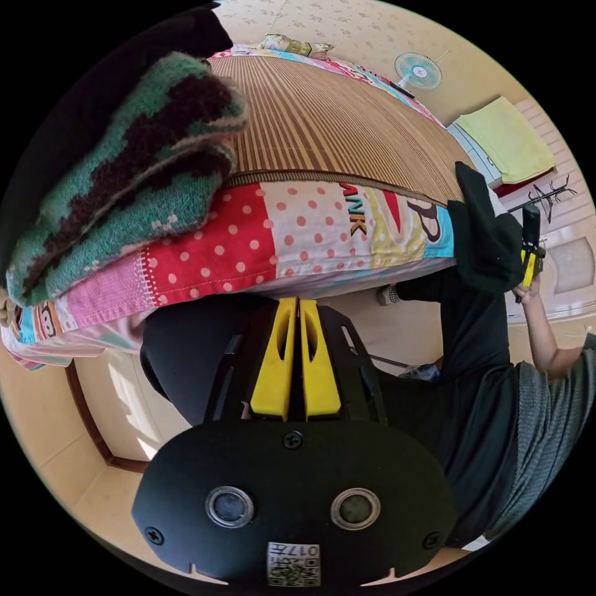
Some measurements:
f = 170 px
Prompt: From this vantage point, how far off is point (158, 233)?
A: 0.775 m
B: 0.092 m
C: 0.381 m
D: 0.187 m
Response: B

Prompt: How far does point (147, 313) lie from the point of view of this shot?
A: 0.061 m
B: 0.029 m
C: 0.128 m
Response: C

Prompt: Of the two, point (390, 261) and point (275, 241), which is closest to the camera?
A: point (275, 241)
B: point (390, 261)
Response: A

